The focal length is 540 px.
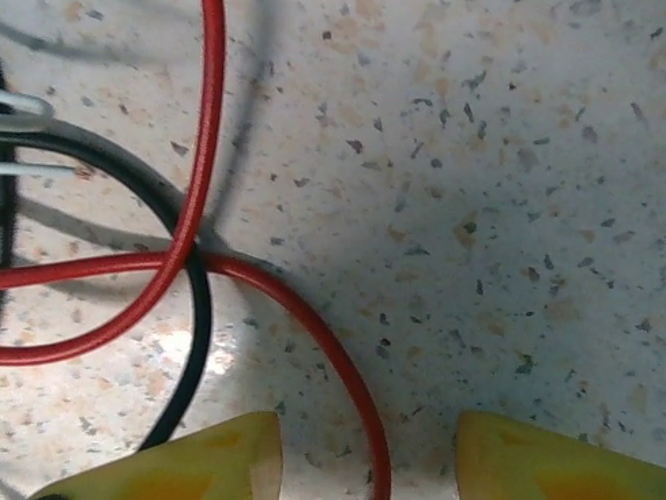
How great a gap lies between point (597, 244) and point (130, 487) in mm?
77

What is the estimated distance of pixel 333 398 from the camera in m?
0.097

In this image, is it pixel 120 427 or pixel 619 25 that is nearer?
pixel 619 25

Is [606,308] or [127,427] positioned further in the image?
[127,427]

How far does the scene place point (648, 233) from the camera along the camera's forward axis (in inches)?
3.21

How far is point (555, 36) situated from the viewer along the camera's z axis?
79 mm

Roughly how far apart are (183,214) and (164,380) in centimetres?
3.3

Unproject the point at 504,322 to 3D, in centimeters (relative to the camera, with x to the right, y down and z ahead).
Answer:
(2.9, 1.2, 8.9)

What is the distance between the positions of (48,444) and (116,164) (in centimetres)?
6.0

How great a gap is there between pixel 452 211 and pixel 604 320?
1.21 inches

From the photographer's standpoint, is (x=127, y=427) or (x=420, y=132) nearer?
(x=420, y=132)

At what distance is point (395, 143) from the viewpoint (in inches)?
3.40

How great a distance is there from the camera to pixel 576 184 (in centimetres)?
8.2

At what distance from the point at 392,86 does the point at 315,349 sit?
0.155 feet

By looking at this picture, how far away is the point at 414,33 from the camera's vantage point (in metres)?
0.083

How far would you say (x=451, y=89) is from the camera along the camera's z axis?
0.273 feet

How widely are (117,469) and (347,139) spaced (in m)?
0.059

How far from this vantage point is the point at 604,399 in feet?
0.288

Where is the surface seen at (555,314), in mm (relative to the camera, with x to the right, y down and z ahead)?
(37, 11, 87)

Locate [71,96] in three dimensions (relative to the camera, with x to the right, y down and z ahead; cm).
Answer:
(-4.6, -2.7, 9.5)

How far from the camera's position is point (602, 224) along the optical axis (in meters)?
0.083
